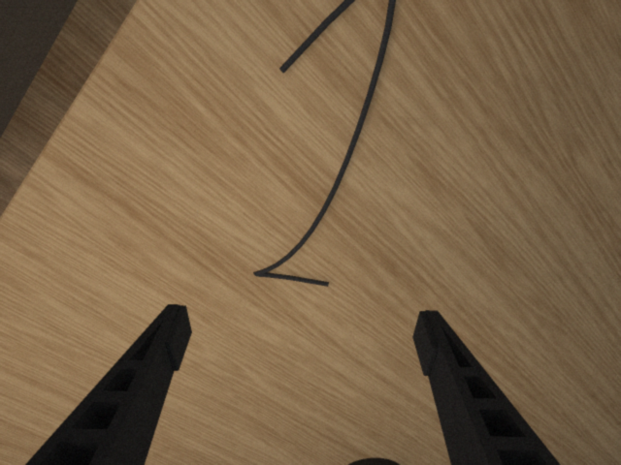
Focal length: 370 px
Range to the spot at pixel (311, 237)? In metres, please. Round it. 0.31 m.
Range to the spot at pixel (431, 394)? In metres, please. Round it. 0.42 m.
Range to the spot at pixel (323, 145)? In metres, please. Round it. 0.27 m.
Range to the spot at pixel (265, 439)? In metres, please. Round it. 0.46 m.
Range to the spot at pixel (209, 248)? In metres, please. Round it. 0.32 m.
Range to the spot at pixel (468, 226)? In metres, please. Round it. 0.31 m.
